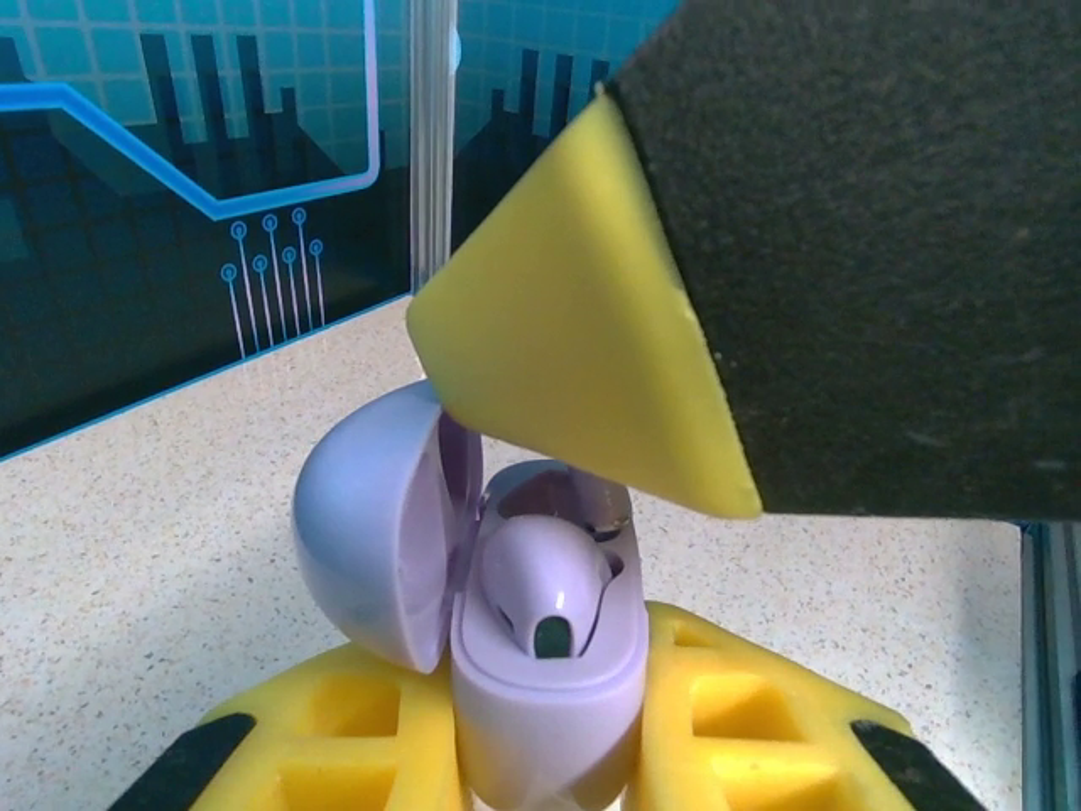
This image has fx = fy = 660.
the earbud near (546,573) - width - 0.012 m
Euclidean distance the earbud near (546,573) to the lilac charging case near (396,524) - 0.015 m
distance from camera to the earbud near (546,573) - 0.062 m
